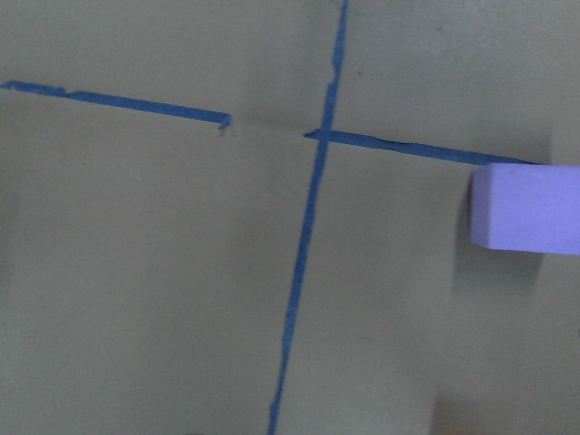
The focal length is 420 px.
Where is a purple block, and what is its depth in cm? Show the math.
Pixel: (524, 204)
Opposite edges: (524, 250), (528, 165)
Size in pixels = sqrt((528 - 524)**2 + (250 - 165)**2) = 85 px
Physical size ~ 5.9 cm
Distance = focal length * physical size / size in pixels = 420 * 5.9 / 85 = 29.2 cm
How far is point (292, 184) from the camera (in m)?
0.382
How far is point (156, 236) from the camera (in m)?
0.406
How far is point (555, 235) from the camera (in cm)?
28.8
